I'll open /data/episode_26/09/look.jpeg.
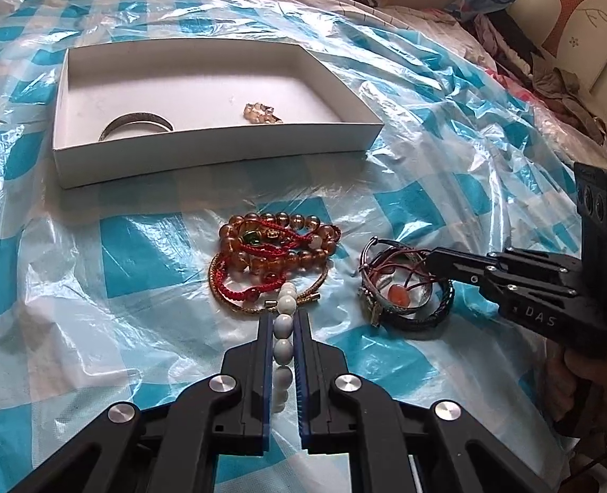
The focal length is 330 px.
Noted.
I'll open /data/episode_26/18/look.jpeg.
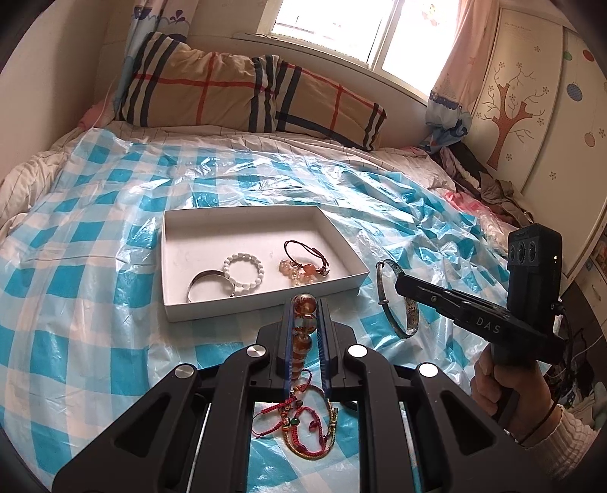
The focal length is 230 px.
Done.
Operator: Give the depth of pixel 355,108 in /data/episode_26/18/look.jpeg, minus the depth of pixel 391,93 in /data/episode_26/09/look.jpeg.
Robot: 52.2 centimetres
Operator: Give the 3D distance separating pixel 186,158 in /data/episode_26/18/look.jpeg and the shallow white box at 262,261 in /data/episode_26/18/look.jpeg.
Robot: 43.3 centimetres
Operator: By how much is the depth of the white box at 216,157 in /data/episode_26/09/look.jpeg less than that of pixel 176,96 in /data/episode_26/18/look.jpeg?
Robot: 38.3 centimetres
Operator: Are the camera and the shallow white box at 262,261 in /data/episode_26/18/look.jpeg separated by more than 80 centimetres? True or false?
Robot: false
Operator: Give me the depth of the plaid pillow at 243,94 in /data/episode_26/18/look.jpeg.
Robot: 72.1 centimetres
